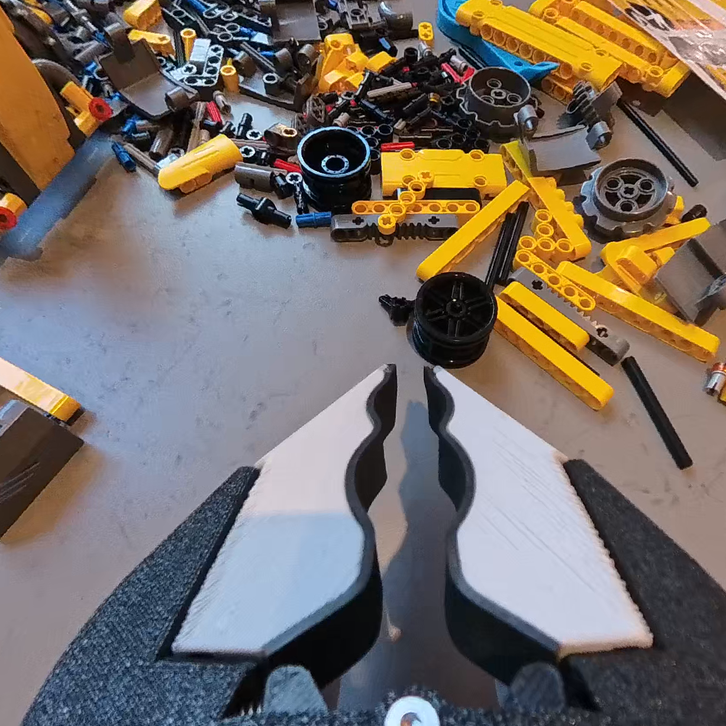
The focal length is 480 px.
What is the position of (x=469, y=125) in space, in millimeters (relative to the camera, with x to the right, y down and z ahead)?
(53, -111, 241)

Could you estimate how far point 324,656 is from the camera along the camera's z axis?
0.211 feet

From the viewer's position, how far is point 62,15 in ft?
0.944

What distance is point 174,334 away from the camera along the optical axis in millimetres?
197

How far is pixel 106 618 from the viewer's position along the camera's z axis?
2.65 inches

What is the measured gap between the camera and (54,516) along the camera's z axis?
0.162 metres

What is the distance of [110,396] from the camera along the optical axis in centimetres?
18.4

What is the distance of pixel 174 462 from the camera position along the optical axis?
0.170 m

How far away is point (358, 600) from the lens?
6.6 centimetres

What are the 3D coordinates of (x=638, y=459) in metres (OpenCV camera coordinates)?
(0.102, 0.036, 0.161)

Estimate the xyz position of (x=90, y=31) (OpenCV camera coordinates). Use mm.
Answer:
(-134, -163, 284)

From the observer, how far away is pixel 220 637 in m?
0.063
